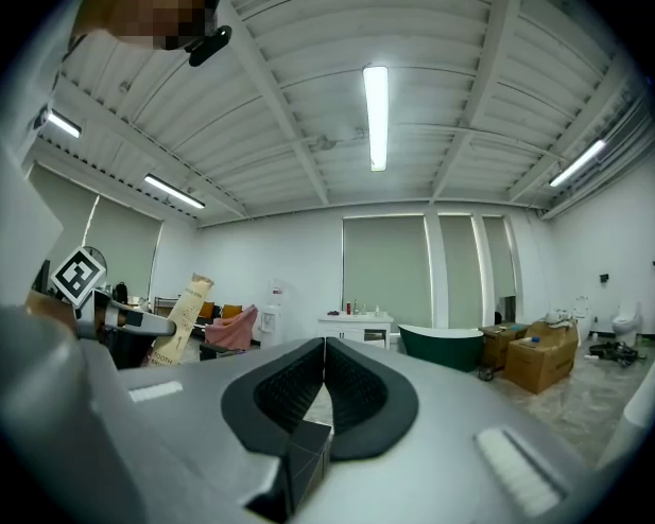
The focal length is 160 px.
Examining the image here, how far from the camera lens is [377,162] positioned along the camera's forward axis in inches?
62.40

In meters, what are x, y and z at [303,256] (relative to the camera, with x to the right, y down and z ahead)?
(-0.434, -0.104, 2.828)

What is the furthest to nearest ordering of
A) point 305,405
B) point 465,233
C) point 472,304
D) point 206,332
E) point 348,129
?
1. point 465,233
2. point 472,304
3. point 206,332
4. point 348,129
5. point 305,405

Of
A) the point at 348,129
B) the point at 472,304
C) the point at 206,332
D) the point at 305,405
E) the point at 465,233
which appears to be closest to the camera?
the point at 305,405

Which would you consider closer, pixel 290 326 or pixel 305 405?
pixel 305 405

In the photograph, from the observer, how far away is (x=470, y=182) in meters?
1.998

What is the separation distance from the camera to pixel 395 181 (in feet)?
7.591

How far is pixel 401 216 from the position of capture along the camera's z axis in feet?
8.747

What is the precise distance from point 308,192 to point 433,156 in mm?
2059

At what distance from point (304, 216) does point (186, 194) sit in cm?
216.6

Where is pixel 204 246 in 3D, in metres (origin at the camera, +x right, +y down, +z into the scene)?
(-3.121, -0.393, 3.496)

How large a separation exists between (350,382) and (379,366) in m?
0.022

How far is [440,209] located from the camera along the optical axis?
2478 mm

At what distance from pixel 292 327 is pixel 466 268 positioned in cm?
312.4

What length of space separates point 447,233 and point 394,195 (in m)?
1.160

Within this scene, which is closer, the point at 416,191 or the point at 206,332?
the point at 206,332

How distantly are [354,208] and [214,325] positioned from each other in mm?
2888

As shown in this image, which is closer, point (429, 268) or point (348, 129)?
point (348, 129)

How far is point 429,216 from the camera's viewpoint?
2.501 m

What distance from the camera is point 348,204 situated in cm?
271.5

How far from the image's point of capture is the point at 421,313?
88.65 inches

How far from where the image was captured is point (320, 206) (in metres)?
2.823

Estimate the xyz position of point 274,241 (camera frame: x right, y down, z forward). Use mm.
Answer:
(-1033, -404, 3027)
